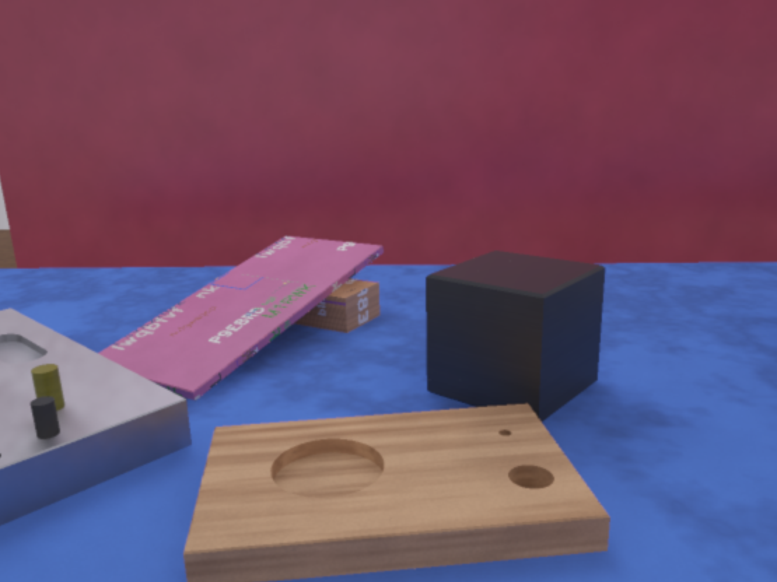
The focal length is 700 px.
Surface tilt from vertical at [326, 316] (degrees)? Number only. 0
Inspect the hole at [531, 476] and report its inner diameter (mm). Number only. 13
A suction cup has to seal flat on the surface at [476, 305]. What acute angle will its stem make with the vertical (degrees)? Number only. 90
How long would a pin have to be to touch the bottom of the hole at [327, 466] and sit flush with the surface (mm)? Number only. 5
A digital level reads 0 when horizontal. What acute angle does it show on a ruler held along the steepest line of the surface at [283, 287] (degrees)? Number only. 11
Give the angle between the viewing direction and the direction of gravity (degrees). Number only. 74
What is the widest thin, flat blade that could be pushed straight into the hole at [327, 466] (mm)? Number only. 34
